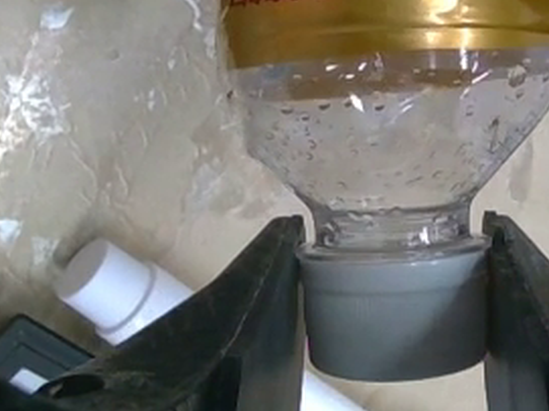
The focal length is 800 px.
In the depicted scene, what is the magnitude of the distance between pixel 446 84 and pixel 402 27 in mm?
10

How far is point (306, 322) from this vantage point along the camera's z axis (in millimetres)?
129

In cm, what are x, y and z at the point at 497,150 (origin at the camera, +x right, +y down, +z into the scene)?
(3.3, -0.8, 11.5)

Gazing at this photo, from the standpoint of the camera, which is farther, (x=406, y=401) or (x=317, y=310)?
(x=406, y=401)

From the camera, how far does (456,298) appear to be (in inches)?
4.68

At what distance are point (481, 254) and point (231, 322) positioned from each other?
0.04 metres

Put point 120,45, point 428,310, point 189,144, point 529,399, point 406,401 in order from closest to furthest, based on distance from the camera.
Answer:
point 529,399 → point 428,310 → point 120,45 → point 189,144 → point 406,401

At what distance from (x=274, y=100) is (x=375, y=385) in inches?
11.86

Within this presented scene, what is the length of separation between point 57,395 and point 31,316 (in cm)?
24.7

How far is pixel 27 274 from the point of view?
30.5 centimetres

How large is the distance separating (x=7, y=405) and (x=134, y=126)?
0.26m

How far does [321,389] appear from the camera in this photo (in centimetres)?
34.7

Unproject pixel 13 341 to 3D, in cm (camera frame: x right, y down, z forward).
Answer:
(-8.6, 4.5, 29.0)

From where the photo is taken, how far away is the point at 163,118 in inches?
11.74

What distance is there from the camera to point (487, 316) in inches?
4.89

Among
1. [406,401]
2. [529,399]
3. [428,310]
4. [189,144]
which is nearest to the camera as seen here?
[529,399]

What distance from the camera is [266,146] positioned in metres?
0.12

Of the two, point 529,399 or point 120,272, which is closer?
point 529,399

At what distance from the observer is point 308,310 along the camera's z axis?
12.8 centimetres

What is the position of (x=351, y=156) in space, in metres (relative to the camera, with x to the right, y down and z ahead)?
(0.011, -0.007, 0.113)

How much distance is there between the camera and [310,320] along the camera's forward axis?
5.03 inches

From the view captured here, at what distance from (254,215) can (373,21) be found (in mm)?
231

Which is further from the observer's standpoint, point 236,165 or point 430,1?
point 236,165
